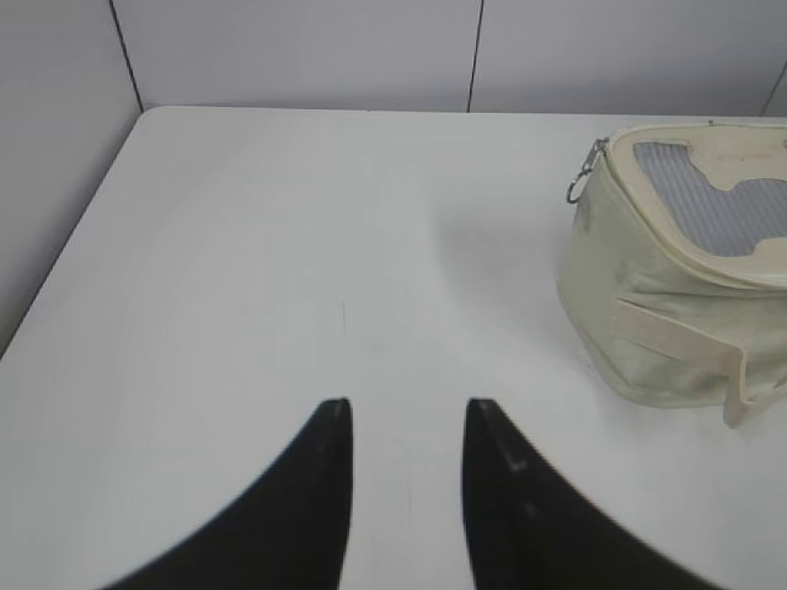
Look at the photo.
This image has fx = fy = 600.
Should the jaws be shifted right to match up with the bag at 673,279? yes
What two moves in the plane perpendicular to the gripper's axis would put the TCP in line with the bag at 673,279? right: 13.0 centimetres, then down: 3.1 centimetres
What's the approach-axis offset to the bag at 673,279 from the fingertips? 17.5 centimetres
